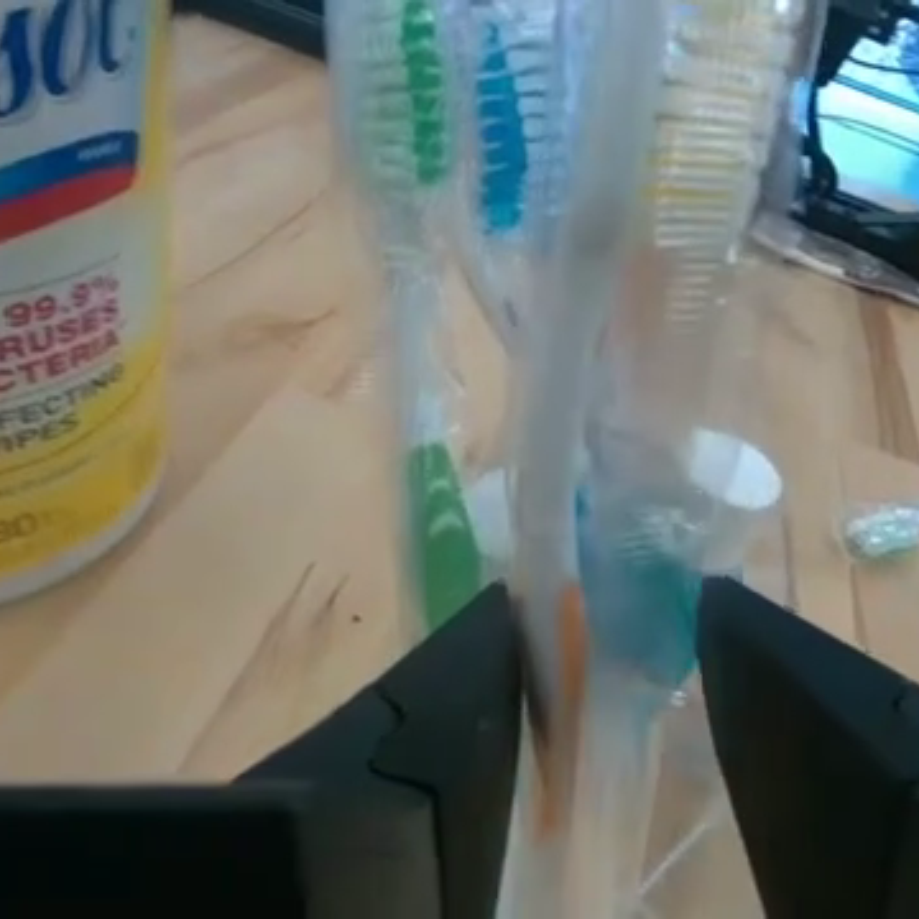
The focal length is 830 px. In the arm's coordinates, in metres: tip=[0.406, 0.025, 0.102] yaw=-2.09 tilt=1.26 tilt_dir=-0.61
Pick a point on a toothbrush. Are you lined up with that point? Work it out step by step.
Toothbrush: pixel (376, 93)
Spot straight below the gripper: (620, 611)
Error right in the image ~ -0.044 m
Error up in the image ~ 0.033 m
Image right, in the arm's axes = (cos(yaw), sin(yaw)) = (cos(-2.09), sin(-2.09)) = (-0.496, -0.868)
Image up, in the arm's axes = (-sin(yaw), cos(yaw)) = (0.868, -0.496)
Move = error right * image right + error up * image up = -0.044 * (-0.496, -0.868) + 0.033 * (0.868, -0.496) = (0.050, 0.022) m
Goal = tip + move = (0.406, 0.025) + (0.050, 0.022) = (0.456, 0.047) m
Length of the move = sqrt(0.050**2 + 0.022**2) = 0.055 m
Lined up (within 0.02 m)? 0.055 >= 0.02, so no
